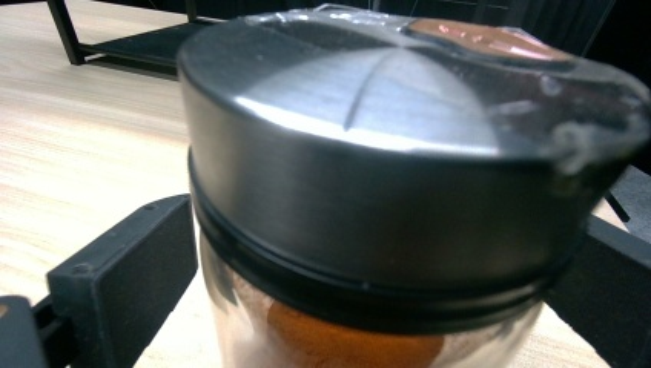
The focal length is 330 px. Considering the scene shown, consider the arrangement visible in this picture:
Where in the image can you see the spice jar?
[398,190]

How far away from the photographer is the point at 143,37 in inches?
18.73

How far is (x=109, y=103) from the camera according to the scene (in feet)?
1.09

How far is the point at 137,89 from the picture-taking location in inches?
14.61
